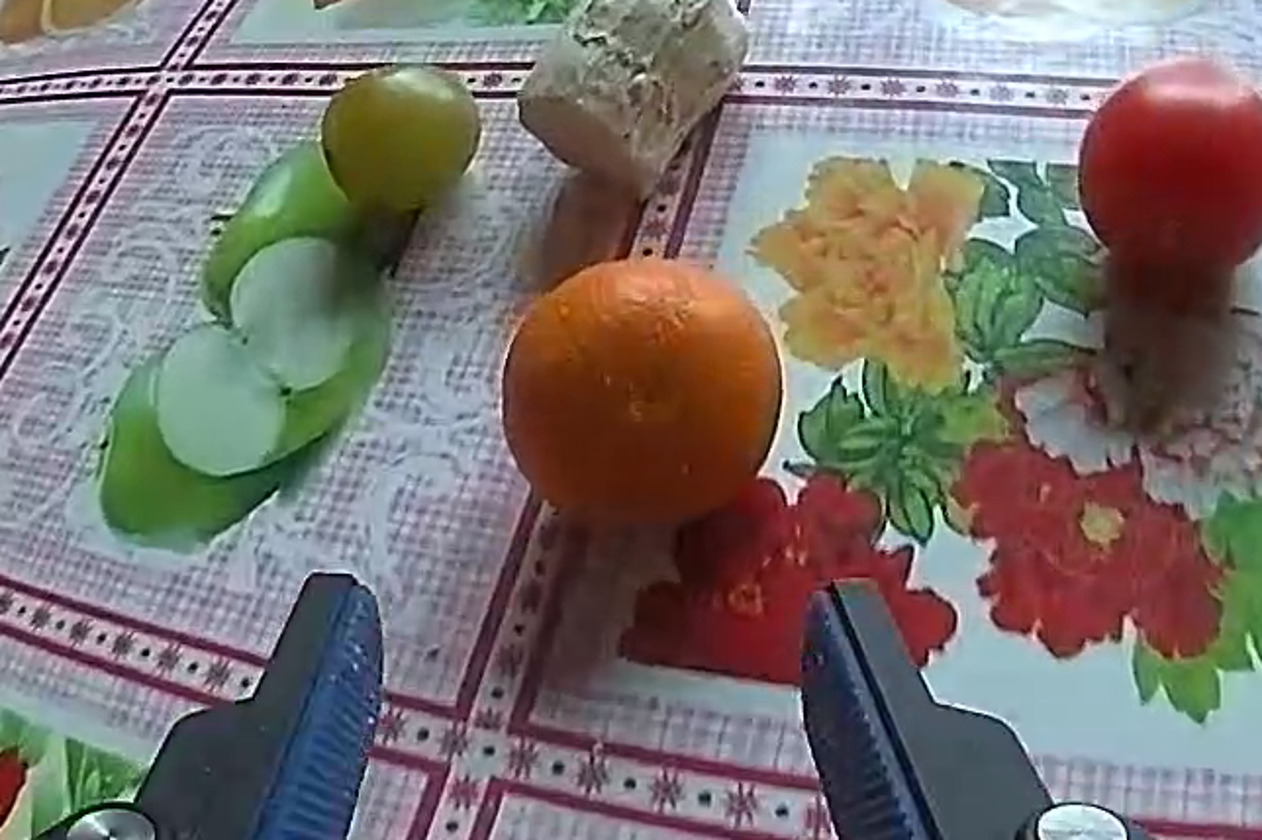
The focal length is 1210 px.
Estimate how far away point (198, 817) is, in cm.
8.0
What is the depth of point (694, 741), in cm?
14.1
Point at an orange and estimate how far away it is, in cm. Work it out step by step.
Position in the image: (641, 374)
Endpoints: (502, 391), (782, 391)
Apparent span = 782 − 502 = 280 px
Physical span ≈ 3.5 cm
Depth = focal length × physical span ÷ apparent span = 1210 × 3.5 ÷ 280 = 15.1 cm
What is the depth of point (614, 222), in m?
0.199
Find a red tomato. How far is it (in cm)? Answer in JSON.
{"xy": [1186, 155], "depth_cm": 14.8}
